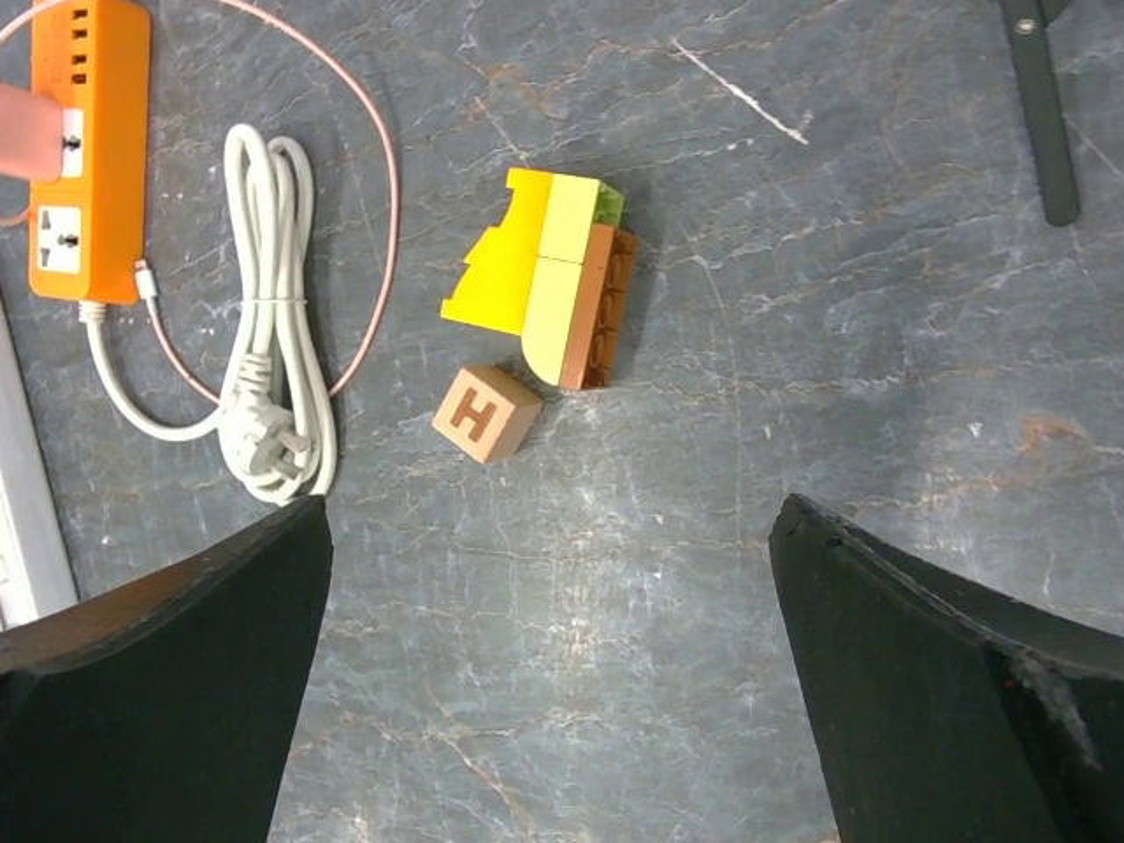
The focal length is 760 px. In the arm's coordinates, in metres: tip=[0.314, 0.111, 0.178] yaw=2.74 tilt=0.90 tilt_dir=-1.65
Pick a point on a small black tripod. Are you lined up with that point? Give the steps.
Small black tripod: pixel (1024, 43)
Going straight down, the gripper lands at: (714, 445)
Error right in the image ≈ 0.101 m
Error up in the image ≈ 0.131 m
Image right, in the arm's axes = (cos(yaw), sin(yaw)) = (cos(2.74), sin(2.74)) = (-0.920, 0.391)
Image up, in the arm's axes = (-sin(yaw), cos(yaw)) = (-0.391, -0.920)
Move = error right * image right + error up * image up = 0.101 * (-0.920, 0.391) + 0.131 * (-0.391, -0.920) = (-0.144, -0.081) m
Goal = tip + move = (0.314, 0.111) + (-0.144, -0.081) = (0.170, 0.030) m
Length of the move = sqrt((-0.144)^2 + (-0.081)^2) = 0.165 m
Lined up (within 0.02 m)? 0.165 >= 0.02, so no
